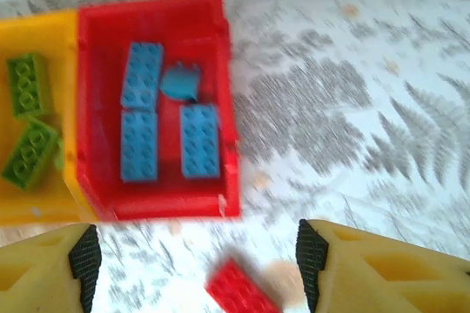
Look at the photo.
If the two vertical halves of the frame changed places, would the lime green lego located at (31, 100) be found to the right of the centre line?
yes
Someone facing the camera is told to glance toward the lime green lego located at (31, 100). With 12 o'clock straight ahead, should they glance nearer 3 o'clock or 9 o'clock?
3 o'clock
